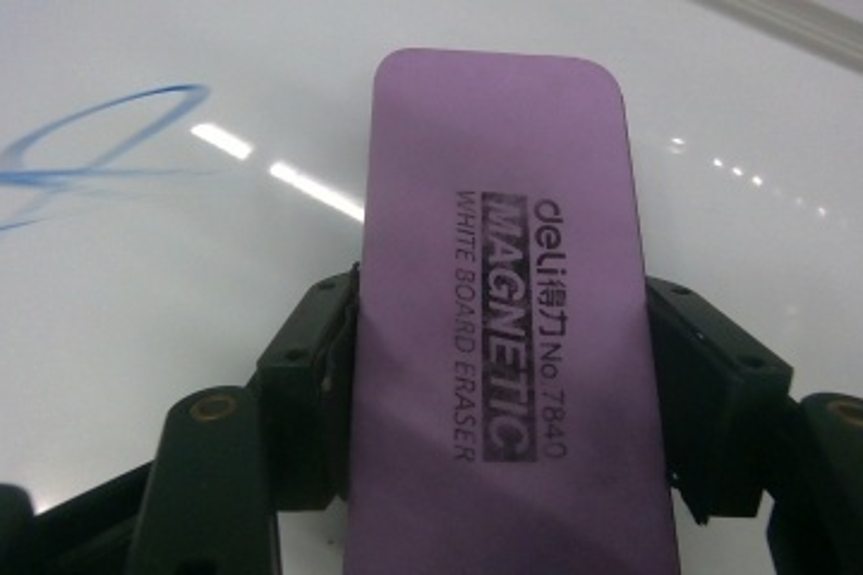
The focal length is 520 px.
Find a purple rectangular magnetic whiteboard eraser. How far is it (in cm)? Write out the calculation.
Pixel: (507, 458)
Endpoints: (360, 312), (646, 312)
Size in the image = 646 - 360 = 286 px
Real size ~ 4.3 cm
Depth = focal length * real size / size in the image = 520 * 4.3 / 286 = 7.8 cm
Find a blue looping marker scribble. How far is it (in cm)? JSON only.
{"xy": [49, 180], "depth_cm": 11.9}
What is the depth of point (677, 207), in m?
0.133
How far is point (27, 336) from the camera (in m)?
0.108
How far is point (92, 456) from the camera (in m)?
0.103
